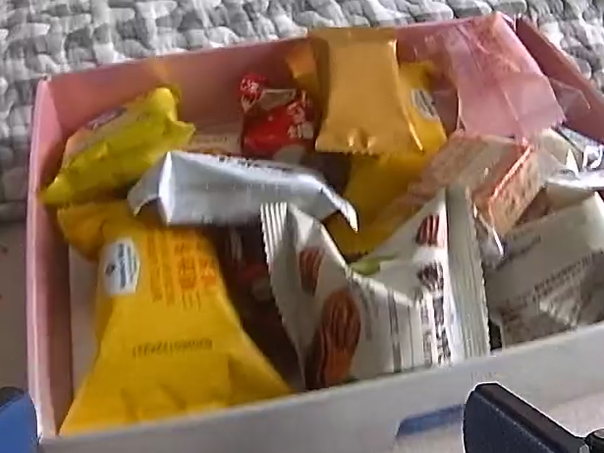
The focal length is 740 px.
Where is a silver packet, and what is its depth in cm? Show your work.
Pixel: (240, 184)
Edge pixels: (130, 188), (334, 190)
Size in pixels = √((334 - 130)² + (190 - 188)²) = 204 px
Actual size ≈ 7.2 cm
Distance from the camera = focal length × actual size / size in pixels = 740 × 7.2 / 204 = 26.1 cm
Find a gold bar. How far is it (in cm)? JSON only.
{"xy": [370, 104], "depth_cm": 28.3}
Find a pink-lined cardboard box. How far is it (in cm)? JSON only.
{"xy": [380, 428], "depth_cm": 22.7}
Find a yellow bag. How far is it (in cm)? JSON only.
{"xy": [165, 334], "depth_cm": 22.9}
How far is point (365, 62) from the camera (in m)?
0.310
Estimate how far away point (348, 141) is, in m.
0.273
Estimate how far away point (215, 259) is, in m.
0.253
